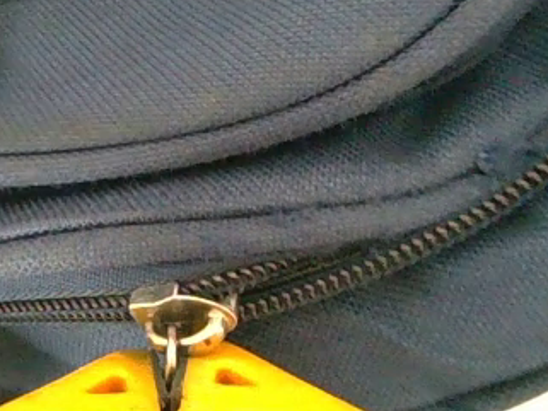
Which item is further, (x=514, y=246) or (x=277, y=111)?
(x=514, y=246)

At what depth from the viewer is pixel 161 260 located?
9.8 cm

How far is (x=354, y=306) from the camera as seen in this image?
0.114m

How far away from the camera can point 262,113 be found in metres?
0.094

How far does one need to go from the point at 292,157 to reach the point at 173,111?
0.73 inches

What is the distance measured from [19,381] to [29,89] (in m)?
0.055

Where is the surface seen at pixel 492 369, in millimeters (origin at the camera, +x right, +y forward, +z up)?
(37, 127, -28)

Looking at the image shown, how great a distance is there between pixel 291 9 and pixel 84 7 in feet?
0.104

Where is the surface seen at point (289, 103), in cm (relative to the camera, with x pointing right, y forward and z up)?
(0.2, 9.3, 1.4)

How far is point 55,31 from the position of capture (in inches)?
3.87

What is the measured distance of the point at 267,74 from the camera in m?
0.093

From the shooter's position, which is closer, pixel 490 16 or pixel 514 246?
pixel 490 16

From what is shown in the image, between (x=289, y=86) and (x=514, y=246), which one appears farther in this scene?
(x=514, y=246)

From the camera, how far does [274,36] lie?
0.094m

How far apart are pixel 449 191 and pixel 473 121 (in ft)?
0.035

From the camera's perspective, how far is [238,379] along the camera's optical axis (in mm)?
84

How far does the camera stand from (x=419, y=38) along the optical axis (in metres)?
0.091

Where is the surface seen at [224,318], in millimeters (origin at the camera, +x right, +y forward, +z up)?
(-7, 93, -15)

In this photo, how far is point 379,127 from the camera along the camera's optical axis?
0.328 ft

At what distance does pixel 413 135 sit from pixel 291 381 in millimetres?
40
